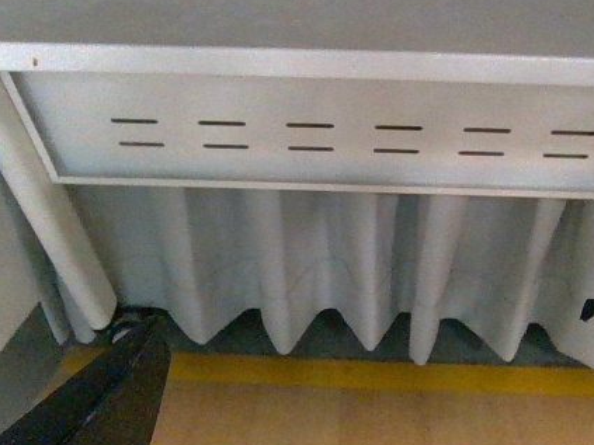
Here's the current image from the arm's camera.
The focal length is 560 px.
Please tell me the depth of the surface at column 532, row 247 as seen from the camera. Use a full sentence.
The picture puts the surface at column 532, row 247 at a depth of 69.3 centimetres.

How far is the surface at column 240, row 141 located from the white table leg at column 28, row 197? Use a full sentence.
Measured in 3D, the distance from the surface at column 240, row 141 to the white table leg at column 28, row 197 is 22.8 centimetres.

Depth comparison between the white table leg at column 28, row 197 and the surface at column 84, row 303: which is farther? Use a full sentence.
Of the two, the white table leg at column 28, row 197 and the surface at column 84, row 303, the farther is the surface at column 84, row 303.

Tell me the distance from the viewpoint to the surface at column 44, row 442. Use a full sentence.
From the lens, the surface at column 44, row 442 is about 7.1 centimetres away.

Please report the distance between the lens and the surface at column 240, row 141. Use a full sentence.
From the lens, the surface at column 240, row 141 is about 52.6 centimetres away.

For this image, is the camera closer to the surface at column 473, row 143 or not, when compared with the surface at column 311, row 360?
Yes

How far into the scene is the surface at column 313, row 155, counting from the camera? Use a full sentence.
The surface at column 313, row 155 has a depth from the camera of 53.3 centimetres.

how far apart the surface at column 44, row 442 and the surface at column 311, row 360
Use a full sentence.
The estimated distance from the surface at column 311, row 360 to the surface at column 44, row 442 is 76.1 centimetres.

